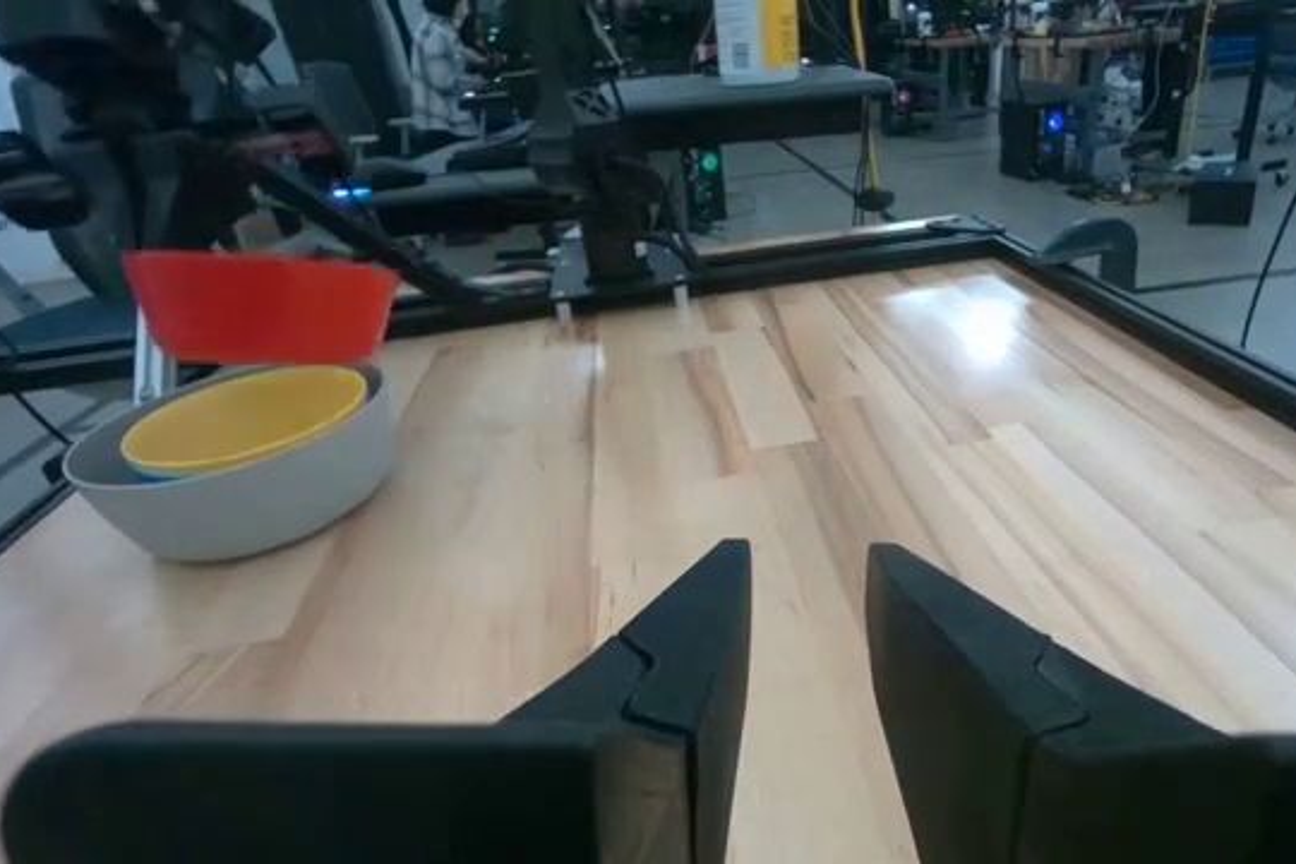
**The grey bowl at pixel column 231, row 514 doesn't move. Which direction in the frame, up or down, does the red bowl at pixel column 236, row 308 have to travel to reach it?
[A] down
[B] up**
A

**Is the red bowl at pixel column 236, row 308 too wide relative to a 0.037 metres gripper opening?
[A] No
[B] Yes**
B

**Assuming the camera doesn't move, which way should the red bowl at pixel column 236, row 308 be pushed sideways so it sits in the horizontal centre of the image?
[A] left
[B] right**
B

